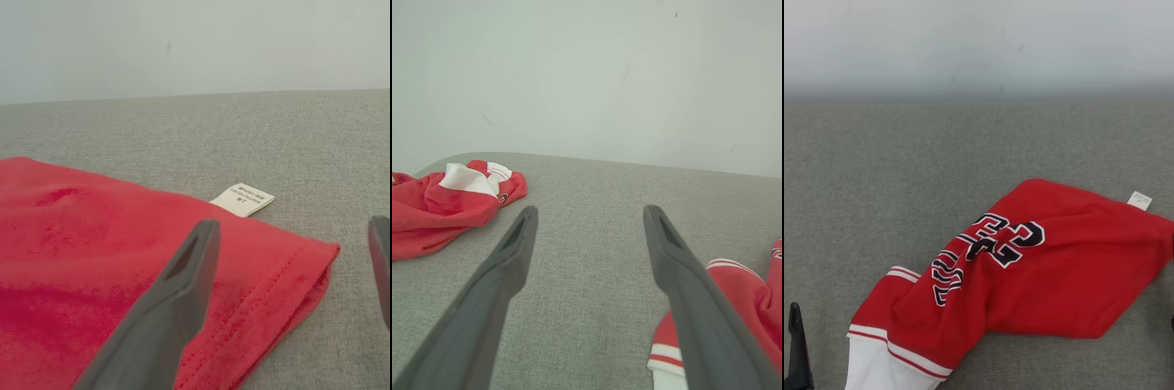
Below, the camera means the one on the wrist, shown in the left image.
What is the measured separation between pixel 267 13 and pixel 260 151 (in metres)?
0.28

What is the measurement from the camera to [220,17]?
0.48 metres

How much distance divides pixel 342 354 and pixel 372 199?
0.318 feet

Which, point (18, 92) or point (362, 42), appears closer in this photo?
point (362, 42)

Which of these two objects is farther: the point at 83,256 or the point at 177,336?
the point at 83,256

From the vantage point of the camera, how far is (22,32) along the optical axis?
555 millimetres

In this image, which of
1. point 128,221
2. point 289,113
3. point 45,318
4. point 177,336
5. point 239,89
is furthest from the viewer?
point 239,89

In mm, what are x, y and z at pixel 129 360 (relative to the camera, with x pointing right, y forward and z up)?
(-11, 71, -30)

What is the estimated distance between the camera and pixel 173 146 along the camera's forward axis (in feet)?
0.94

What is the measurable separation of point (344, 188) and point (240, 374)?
0.409 feet

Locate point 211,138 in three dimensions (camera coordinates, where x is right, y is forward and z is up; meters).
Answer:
(0.013, 0.288, 0.042)

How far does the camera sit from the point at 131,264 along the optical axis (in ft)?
0.53

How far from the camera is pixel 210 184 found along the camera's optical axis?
0.24 m

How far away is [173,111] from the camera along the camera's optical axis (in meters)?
0.35

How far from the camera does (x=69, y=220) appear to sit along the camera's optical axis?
0.18 meters

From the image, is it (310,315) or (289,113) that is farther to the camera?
(289,113)

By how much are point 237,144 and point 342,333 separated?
166mm

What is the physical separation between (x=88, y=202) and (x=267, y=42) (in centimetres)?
37.8

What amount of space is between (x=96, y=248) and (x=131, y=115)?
7.85 inches

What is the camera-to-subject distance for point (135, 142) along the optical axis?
30.4 cm

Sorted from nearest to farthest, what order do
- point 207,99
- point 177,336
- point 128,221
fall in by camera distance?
point 177,336, point 128,221, point 207,99

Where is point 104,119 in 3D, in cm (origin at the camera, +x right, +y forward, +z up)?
(-7.2, 35.2, 6.3)

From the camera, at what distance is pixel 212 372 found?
0.428 ft
